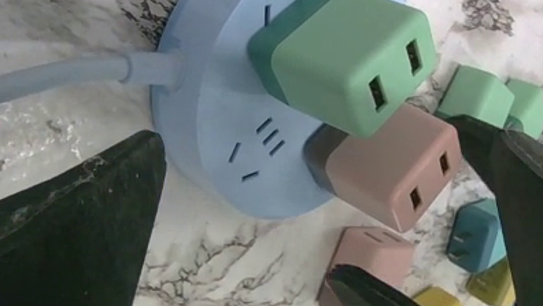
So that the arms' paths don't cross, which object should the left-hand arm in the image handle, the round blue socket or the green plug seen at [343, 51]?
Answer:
The round blue socket.
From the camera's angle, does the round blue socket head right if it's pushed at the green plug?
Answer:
Yes.
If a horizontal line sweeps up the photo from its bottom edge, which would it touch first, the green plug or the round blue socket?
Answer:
The round blue socket.
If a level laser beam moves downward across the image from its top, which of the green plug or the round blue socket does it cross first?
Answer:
The green plug.
